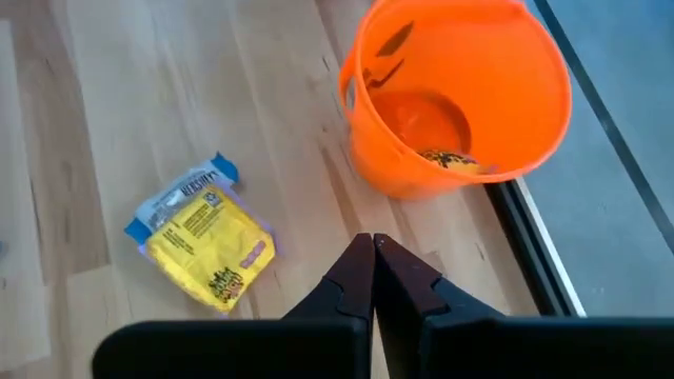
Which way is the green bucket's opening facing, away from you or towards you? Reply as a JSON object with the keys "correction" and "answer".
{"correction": "The bucket is orange, not green.", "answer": "towards you"}

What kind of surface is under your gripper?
A light wooden surface

How wide does the yellow packet at pixel column 205, row 248 measure (m)?
approximately 0.072 m

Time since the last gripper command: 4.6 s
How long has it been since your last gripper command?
It has been 4.6 s since my last gripper command.

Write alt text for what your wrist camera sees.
A black gripper above a wooden surface with small snack packets beside a bucket.

